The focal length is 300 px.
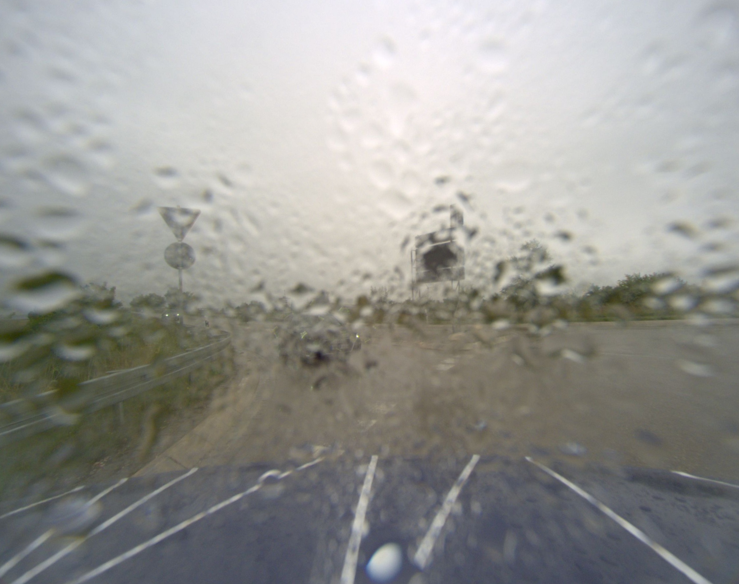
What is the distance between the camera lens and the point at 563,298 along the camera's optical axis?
26.8 m

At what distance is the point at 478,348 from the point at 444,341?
1389 mm

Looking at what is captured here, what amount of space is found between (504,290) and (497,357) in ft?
61.8

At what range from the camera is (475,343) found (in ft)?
31.7

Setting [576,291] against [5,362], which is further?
[576,291]

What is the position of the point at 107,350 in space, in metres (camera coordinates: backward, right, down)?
(-9.62, -8.29, 1.87)

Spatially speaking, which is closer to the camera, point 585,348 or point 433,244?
point 585,348

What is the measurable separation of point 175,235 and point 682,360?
1184 cm

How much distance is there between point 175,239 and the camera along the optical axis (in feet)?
21.7

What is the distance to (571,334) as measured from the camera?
496 inches

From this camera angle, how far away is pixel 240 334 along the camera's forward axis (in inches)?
811

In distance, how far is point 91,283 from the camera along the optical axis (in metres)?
37.1

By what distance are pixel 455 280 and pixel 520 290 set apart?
620 inches

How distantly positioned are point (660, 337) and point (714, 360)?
4410mm

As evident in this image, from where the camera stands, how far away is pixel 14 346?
248 inches

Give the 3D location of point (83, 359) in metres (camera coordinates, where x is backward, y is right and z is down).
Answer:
(-8.78, -8.23, 1.95)

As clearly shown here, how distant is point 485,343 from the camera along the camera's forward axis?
9911 mm

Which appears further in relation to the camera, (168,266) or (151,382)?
(168,266)

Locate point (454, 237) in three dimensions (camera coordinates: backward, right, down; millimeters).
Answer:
(-11946, 3368, -2164)

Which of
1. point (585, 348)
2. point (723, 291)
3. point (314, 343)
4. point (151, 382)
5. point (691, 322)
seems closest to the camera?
point (151, 382)

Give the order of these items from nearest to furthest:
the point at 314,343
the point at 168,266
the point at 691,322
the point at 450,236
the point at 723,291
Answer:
the point at 168,266 → the point at 314,343 → the point at 450,236 → the point at 691,322 → the point at 723,291

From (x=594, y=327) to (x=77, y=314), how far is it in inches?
1509

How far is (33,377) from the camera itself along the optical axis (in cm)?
815
